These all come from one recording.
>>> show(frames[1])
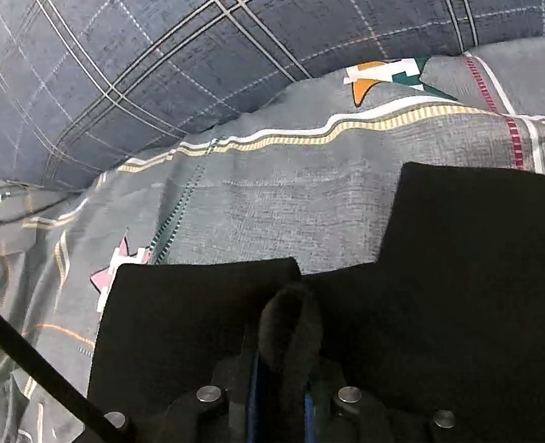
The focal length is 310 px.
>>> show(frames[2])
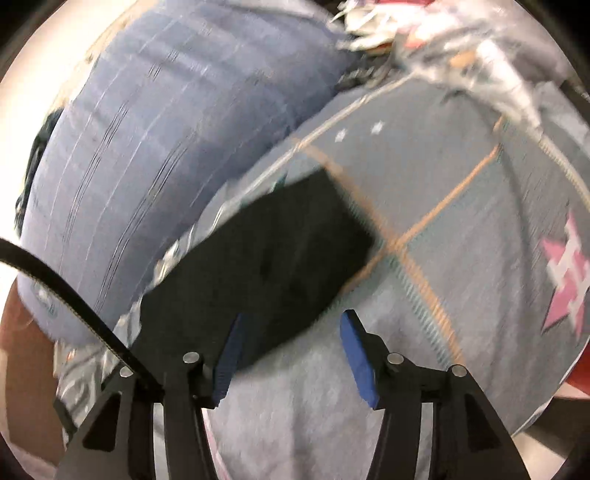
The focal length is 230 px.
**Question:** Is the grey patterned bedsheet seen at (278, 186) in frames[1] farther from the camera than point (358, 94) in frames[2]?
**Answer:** no

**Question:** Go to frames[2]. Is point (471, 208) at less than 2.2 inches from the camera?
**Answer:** no

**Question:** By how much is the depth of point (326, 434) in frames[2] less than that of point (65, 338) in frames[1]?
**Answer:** 5.5 inches

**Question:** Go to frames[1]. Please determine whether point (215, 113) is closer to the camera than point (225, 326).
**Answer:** no

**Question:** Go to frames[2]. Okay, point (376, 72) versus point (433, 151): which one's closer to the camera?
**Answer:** point (433, 151)

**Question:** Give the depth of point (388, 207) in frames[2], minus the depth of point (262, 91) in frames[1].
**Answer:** -4.3 inches

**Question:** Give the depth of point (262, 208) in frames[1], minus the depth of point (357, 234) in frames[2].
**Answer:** 1.1 inches

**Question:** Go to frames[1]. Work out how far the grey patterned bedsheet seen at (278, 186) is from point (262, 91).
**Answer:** 4.9 inches

